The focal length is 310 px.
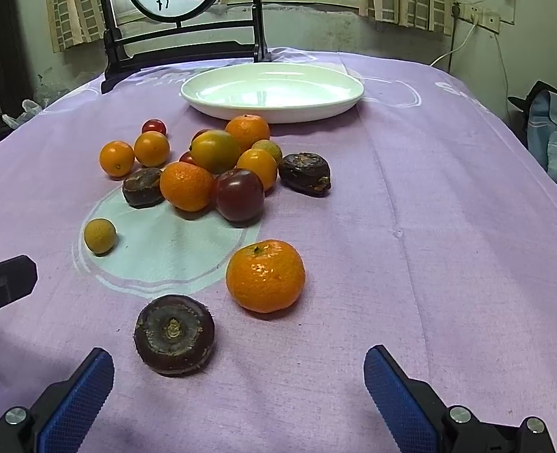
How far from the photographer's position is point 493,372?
136 mm

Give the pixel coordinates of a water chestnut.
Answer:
(174, 334)

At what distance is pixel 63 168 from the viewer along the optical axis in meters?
0.315

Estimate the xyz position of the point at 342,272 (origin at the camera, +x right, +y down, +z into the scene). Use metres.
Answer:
(0.041, 0.028, 0.195)

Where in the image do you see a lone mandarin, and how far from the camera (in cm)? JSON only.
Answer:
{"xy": [264, 275], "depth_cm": 15.9}

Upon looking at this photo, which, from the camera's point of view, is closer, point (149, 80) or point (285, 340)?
point (285, 340)

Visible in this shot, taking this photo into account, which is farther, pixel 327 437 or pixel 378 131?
pixel 378 131

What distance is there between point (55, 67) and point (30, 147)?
131.0 centimetres

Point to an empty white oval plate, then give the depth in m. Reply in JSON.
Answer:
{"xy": [271, 91], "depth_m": 0.455}

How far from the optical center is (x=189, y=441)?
0.116 metres

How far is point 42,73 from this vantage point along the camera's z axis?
1.188 m

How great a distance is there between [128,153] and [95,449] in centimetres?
26.4

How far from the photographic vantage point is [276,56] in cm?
65.8

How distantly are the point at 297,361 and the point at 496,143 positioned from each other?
42.2 cm

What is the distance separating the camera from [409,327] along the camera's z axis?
16.4 centimetres

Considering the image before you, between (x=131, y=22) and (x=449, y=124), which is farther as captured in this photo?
(x=131, y=22)

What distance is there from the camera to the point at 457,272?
0.634 feet

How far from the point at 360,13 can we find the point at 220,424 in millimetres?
1190

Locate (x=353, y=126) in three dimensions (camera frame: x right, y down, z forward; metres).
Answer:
(0.095, -0.124, 0.365)

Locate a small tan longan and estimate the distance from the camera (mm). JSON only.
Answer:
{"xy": [99, 235], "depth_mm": 199}

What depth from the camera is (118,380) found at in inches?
5.38
